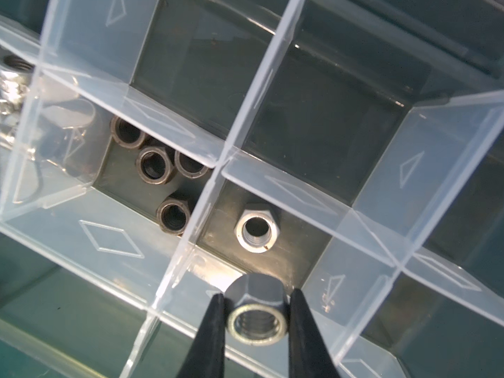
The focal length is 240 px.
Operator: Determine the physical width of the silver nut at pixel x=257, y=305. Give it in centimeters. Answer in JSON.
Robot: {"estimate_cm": 2.2}
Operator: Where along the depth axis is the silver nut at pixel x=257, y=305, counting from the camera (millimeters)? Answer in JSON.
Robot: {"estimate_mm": 82}
